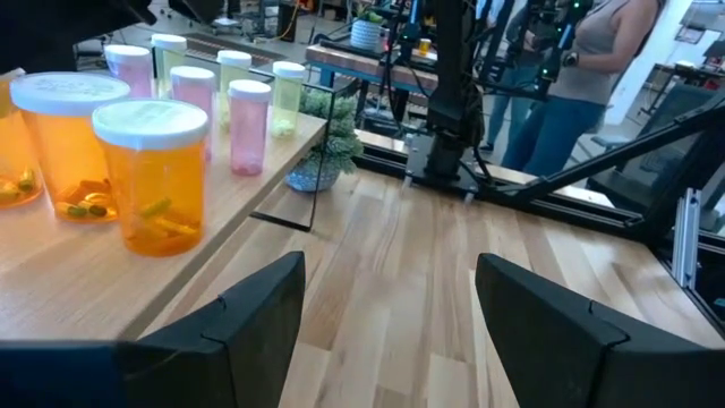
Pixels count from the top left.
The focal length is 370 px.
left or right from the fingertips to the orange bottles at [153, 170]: left
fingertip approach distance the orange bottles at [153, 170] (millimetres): 55
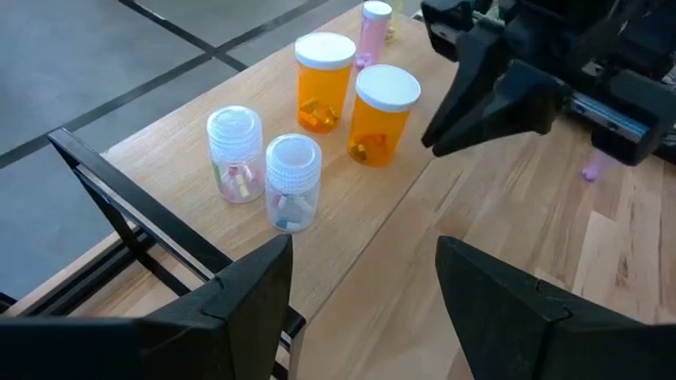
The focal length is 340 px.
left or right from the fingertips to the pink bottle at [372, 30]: right
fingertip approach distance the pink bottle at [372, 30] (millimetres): 263
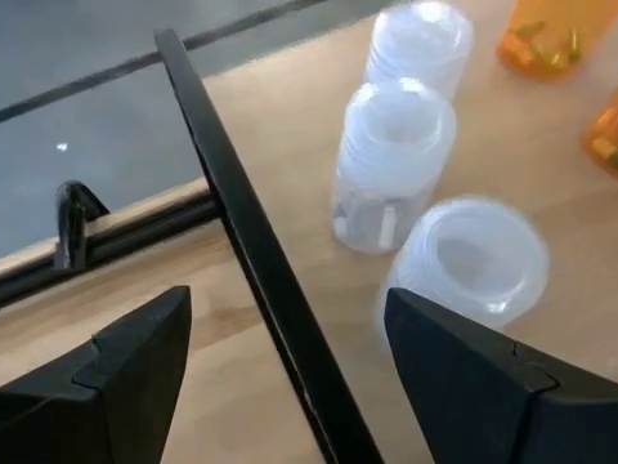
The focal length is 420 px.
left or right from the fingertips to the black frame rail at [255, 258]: left
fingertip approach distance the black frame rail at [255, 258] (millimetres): 27
